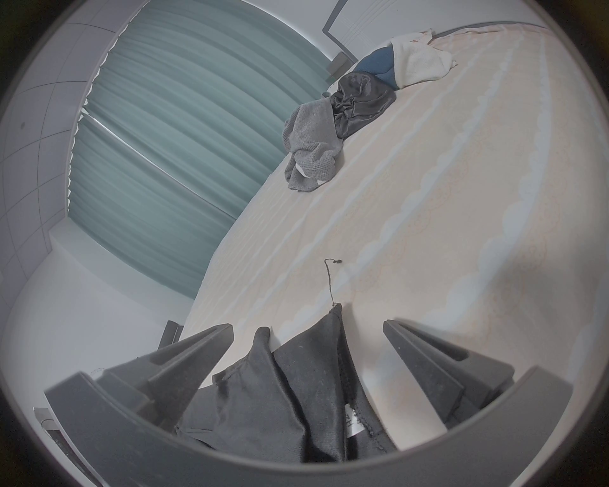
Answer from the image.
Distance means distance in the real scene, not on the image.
Report the point-to-point distance between the spot at [449, 237] and the spot at [188, 177]. Roughly is fine. Answer: ~181 cm
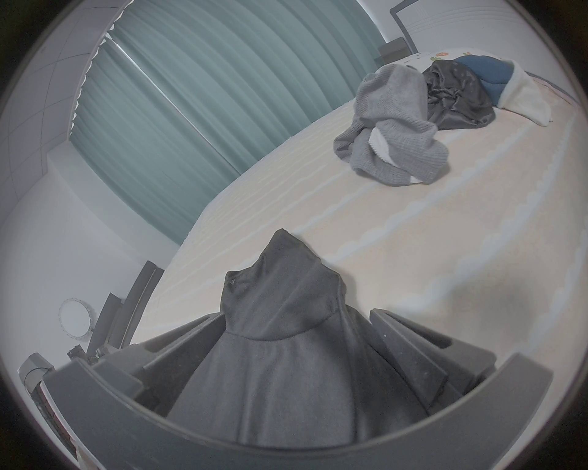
Report the point-to-point distance between the spot at [420, 192] and the spot at [267, 160]. Roughly is fine. Answer: ~85 cm
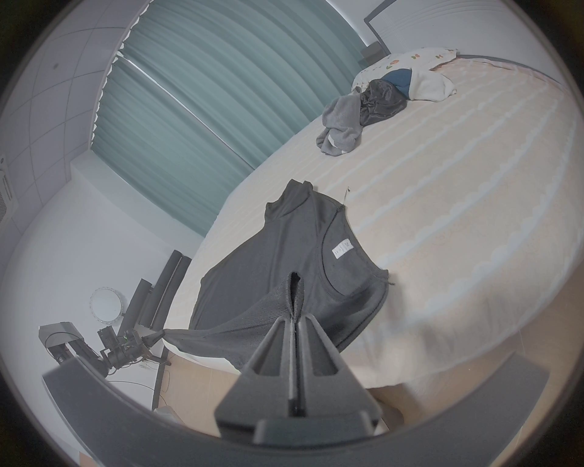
Report the point-to-point distance between the spot at [167, 157] and the spot at [302, 258]. Roughly is fine. Answer: ~227 cm
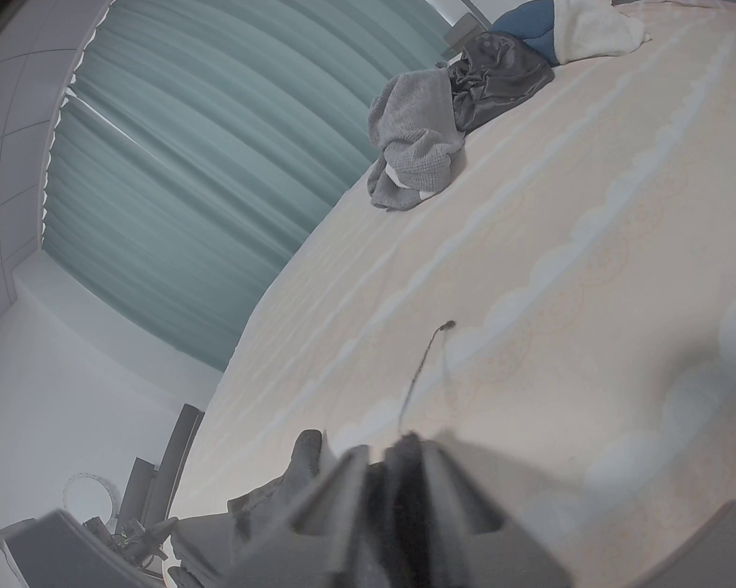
Report the point-to-point distance between the spot at [610, 369] and the spot at [411, 160]. Roughly is fine. Answer: ~24 cm
